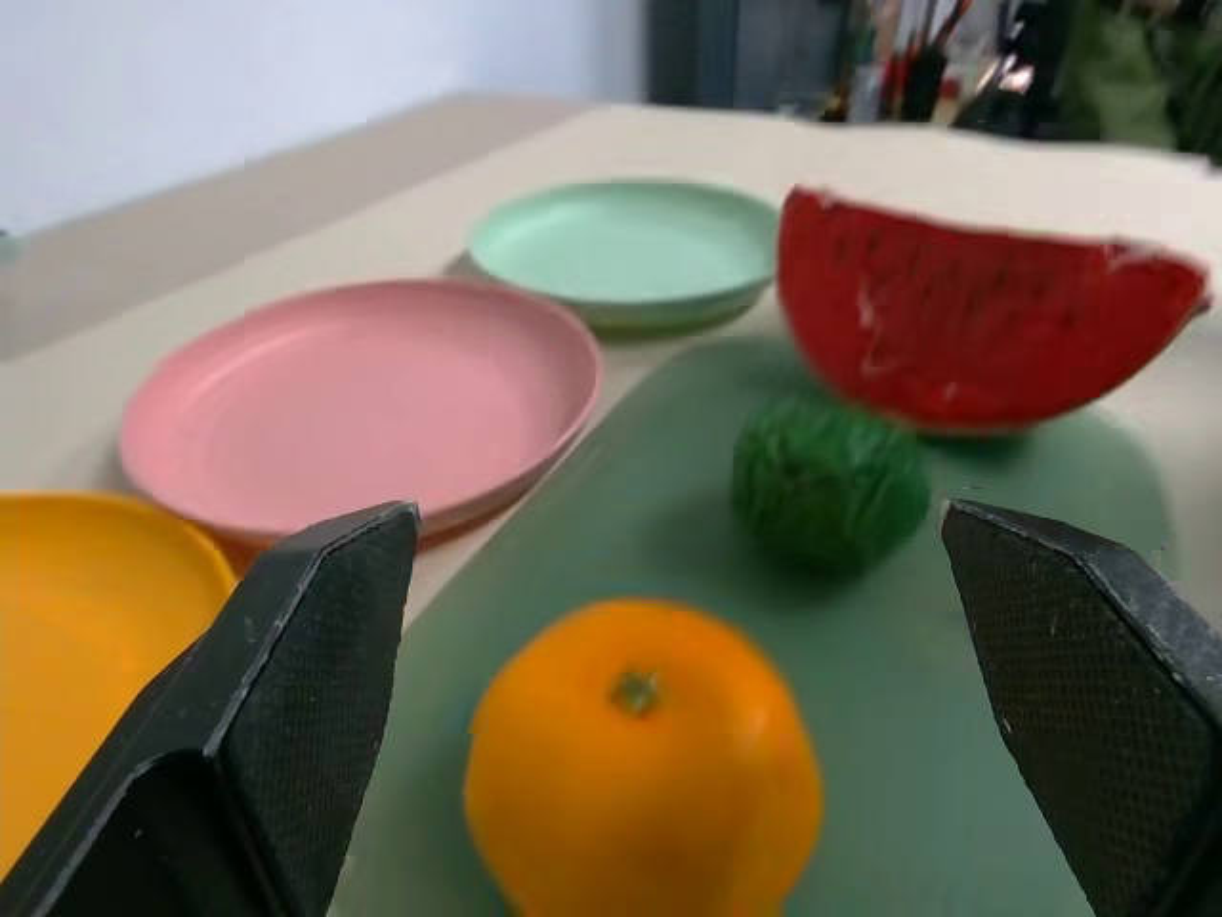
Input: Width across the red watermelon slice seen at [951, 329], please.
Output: 7.5cm.
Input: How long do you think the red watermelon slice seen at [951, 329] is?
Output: 13.7cm.
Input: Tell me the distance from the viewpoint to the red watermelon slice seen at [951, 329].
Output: 28.9cm.
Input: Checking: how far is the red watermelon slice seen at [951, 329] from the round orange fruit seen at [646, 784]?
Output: 22.8cm.
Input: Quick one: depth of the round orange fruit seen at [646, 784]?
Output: 13.2cm.
